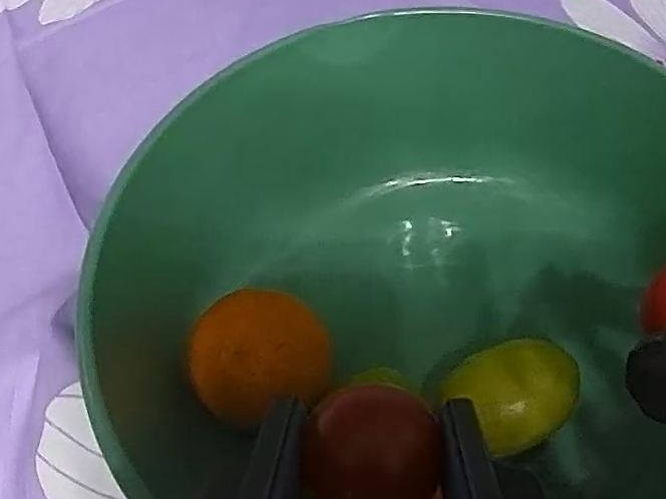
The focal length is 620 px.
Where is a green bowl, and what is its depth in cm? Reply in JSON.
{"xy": [452, 183], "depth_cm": 24.0}
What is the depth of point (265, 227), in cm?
21.4
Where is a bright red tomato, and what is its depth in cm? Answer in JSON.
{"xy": [374, 446], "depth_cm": 10.3}
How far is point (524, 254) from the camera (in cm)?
23.2
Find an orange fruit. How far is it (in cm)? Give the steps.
Position in the image: (257, 347)
Edges: (190, 379), (325, 328)
Size in pixels = sqrt((325 - 190)^2 + (379 - 328)^2) = 144 px
True size ≈ 4.3 cm
Depth = focal length * true size / size in pixels = 620 * 4.3 / 144 = 18.5 cm
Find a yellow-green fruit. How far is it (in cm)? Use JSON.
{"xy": [519, 387], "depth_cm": 17.2}
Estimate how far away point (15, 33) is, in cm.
33.2
